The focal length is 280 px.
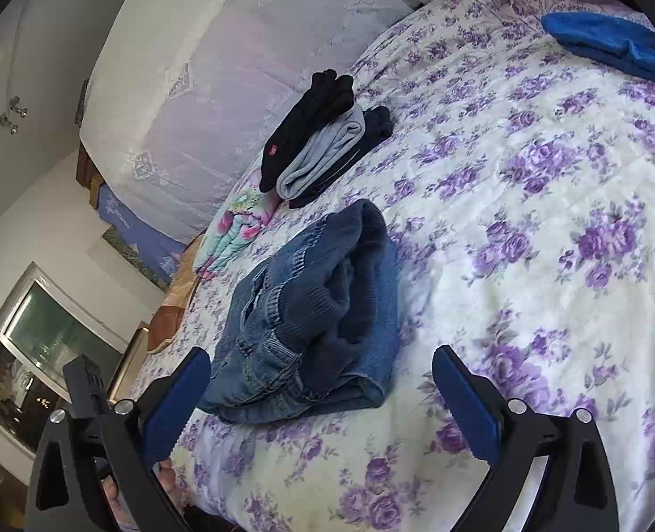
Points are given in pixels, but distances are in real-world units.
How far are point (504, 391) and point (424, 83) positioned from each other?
623 millimetres

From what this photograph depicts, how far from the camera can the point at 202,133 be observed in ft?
2.979

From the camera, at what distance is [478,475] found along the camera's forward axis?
0.082m

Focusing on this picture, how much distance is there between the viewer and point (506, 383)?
10.3 cm

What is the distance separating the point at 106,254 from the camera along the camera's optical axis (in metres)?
1.517

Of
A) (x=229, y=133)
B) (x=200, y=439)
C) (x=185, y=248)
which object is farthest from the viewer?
(x=185, y=248)

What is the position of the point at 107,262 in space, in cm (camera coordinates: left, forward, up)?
(156.5, 150.8, 3.6)

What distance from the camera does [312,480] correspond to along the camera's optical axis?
0.455ft

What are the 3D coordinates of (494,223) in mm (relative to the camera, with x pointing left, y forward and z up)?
(-118, 168, 30)

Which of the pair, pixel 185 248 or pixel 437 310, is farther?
pixel 185 248

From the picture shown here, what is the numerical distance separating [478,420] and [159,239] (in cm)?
175.2

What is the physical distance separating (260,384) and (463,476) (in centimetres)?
12.9

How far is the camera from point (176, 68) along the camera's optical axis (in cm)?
72.4

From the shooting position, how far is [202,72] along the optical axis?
73.9 cm

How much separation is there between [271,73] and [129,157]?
2.608ft

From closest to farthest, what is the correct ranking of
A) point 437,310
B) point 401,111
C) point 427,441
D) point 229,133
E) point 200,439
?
point 427,441
point 437,310
point 200,439
point 401,111
point 229,133

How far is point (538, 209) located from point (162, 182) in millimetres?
1342

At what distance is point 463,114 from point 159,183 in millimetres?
1249

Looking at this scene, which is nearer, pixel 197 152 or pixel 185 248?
pixel 197 152

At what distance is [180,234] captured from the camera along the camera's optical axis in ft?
4.238

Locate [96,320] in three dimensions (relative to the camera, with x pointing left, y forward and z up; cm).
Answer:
(156.1, 135.2, -36.2)

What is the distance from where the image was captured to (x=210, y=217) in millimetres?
1219
